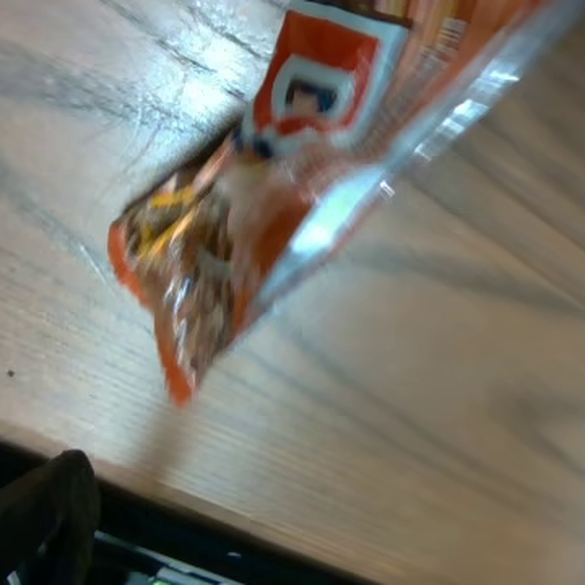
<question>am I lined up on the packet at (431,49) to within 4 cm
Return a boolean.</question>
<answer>false</answer>
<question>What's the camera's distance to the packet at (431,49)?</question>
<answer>Roughly 11.1 cm from the viewpoint.</answer>
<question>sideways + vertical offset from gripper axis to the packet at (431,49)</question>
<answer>Go 1.7 cm right and 7.1 cm up.</answer>
